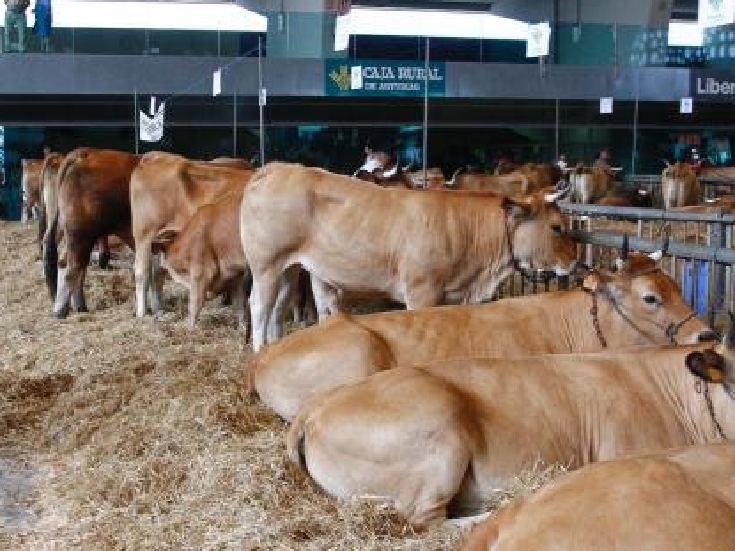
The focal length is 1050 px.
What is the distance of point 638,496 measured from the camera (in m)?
2.81

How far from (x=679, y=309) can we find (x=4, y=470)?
3.70m

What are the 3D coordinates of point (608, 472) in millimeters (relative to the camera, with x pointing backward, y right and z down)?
(-2976, 667, 546)

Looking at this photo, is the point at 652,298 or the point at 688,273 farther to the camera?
the point at 688,273

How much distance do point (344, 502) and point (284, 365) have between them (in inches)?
56.9

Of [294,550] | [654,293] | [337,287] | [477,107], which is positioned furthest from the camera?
[477,107]

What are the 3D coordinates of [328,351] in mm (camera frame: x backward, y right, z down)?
(-5399, -204, 392)

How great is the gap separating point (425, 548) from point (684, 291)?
474cm

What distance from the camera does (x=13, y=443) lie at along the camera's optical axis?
6.09 metres

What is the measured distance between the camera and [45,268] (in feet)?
35.2

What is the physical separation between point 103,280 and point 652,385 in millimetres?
8595

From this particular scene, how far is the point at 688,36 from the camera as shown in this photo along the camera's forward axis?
27469mm

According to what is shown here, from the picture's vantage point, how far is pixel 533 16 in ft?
110

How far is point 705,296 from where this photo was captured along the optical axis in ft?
25.8

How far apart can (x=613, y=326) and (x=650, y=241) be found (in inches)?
46.1

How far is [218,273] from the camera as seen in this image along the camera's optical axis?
9218 millimetres

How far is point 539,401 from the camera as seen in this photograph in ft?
14.2

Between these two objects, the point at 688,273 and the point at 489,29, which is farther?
the point at 489,29

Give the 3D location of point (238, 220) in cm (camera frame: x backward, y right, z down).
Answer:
(-920, -115, -49)

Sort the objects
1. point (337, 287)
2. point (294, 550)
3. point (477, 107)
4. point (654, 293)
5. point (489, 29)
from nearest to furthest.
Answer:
point (294, 550)
point (654, 293)
point (337, 287)
point (477, 107)
point (489, 29)

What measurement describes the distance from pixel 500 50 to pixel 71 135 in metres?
10.3

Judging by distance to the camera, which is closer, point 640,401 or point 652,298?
point 640,401

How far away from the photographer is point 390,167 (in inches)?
601
